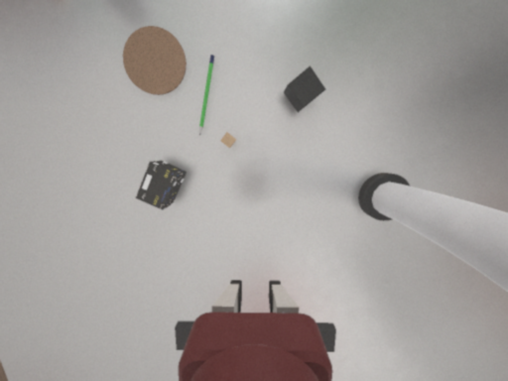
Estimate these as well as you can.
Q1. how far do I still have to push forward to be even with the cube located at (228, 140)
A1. The cube located at (228, 140) is 19.8 centimetres ahead.

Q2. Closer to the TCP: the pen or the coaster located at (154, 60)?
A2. Pretty sure it's the pen.

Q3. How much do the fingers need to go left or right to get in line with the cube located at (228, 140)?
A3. It's 4.7 centimetres left.

